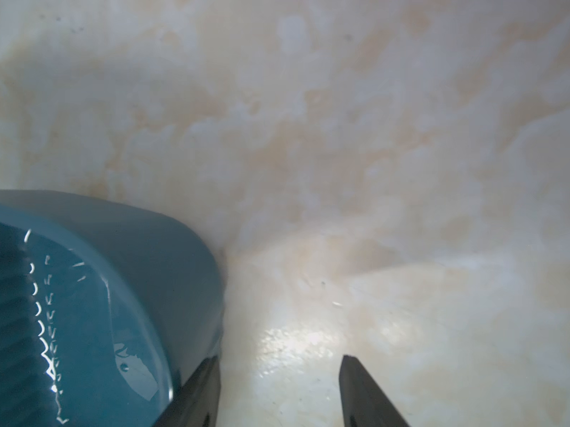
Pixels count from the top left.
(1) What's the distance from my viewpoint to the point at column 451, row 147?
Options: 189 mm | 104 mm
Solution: 104 mm
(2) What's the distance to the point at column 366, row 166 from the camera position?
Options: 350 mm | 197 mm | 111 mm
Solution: 111 mm
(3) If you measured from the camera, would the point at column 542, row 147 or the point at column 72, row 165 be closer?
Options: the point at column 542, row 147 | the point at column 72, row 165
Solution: the point at column 542, row 147
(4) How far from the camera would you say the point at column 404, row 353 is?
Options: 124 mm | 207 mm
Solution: 124 mm
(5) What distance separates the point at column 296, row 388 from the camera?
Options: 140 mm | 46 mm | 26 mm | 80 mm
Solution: 140 mm
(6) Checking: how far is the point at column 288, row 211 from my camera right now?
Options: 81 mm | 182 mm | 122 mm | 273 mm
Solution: 122 mm
